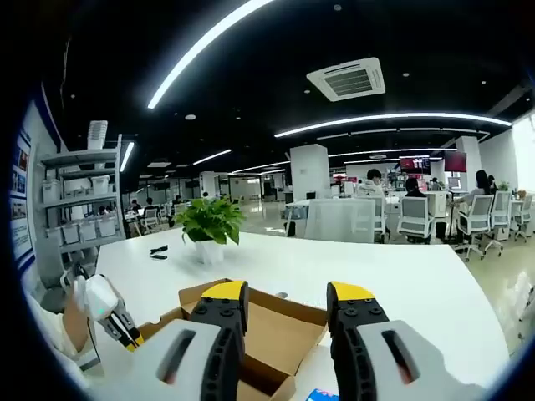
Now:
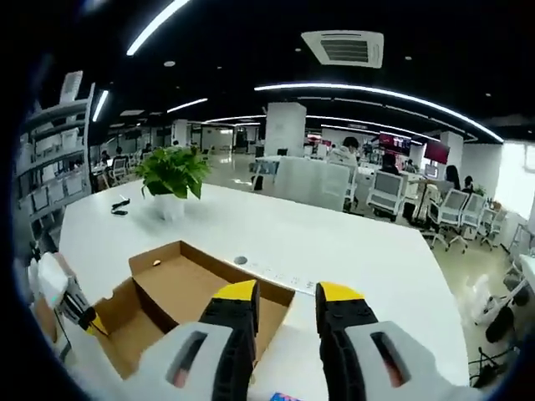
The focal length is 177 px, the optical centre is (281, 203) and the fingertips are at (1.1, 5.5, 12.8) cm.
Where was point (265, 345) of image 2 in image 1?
[301, 358]
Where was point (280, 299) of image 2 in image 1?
[314, 319]
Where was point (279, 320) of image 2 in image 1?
[315, 338]
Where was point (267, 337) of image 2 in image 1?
[304, 352]
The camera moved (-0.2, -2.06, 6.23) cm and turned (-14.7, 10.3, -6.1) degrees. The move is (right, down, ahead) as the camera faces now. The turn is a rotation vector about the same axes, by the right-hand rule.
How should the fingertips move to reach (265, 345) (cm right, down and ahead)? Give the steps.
In image 1: (301, 358)
Lens distortion: too large to triangulate
Estimated depth ~ 19.4 cm
Right of the camera ~ -2.3 cm
Down from the camera ~ 20.7 cm
Offset = (right, down, depth) - fingertips = (-2.3, 20.7, 19.4) - (1.1, 5.5, 12.8) = (-3.4, 15.2, 6.6) cm
Between the fingers? no
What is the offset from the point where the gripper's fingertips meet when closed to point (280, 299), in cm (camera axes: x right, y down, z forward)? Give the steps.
In image 1: (314, 319)
Lens distortion: too large to triangulate
Estimated depth ~ 29.0 cm
Right of the camera ~ -0.1 cm
Down from the camera ~ 17.7 cm
Offset = (right, down, depth) - fingertips = (-0.1, 17.7, 29.0) - (1.1, 5.5, 12.8) = (-1.2, 12.2, 16.2) cm
Between the fingers? no
